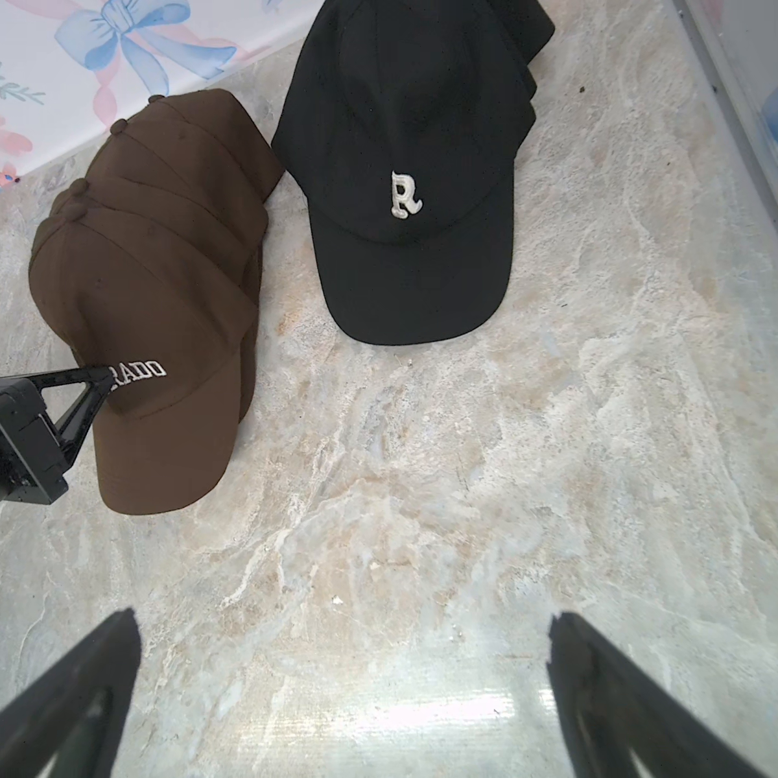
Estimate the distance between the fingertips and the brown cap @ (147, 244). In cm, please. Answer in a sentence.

The distance separating the brown cap @ (147, 244) from the fingertips is 32.1 cm.

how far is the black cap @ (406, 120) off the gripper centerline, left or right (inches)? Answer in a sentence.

In the left-right direction, the black cap @ (406, 120) is displaced from the claw by 1.4 in right.

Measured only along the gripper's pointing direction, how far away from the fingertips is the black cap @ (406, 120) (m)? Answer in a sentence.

In the gripper's forward direction, the gap from the tips to the black cap @ (406, 120) measures 0.281 m.

